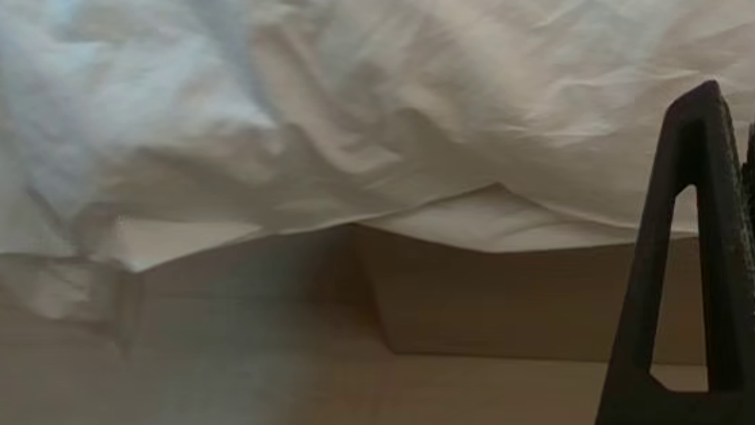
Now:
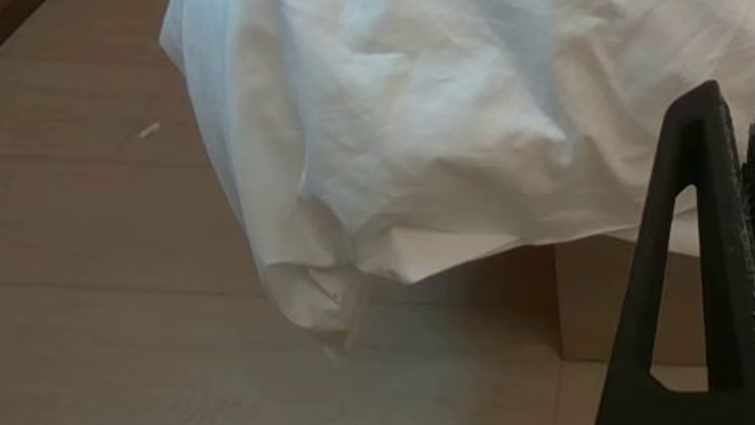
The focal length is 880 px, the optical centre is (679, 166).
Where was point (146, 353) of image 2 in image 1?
out of view
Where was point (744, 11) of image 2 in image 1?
out of view
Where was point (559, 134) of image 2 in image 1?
[267, 122]
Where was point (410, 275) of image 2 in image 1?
[136, 264]
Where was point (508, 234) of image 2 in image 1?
[248, 224]
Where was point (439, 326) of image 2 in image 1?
[269, 321]
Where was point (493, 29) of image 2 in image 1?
[194, 17]
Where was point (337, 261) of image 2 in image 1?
[77, 252]
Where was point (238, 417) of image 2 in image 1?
[54, 412]
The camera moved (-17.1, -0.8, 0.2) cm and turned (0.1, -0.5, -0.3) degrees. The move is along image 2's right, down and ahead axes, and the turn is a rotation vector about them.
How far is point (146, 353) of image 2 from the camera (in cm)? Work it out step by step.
Same point in image 1: out of view, so can't triangulate
Depth by eye ~ 89.2 cm
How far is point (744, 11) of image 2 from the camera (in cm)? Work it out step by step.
Same point in image 1: out of view, so can't triangulate
Depth by eye ~ 49.5 cm
